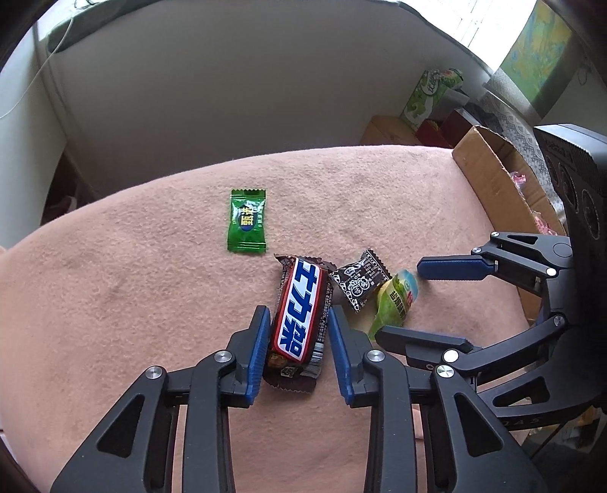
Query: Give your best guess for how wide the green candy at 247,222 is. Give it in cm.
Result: 2.2 centimeters
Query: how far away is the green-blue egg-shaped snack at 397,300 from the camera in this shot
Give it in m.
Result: 0.130 meters
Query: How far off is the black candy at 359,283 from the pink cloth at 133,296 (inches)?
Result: 5.6 inches
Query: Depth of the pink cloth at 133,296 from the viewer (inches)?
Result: 4.7 inches
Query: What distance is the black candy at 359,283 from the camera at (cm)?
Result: 13.6 centimeters
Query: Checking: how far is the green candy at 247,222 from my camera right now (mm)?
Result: 148 millimeters
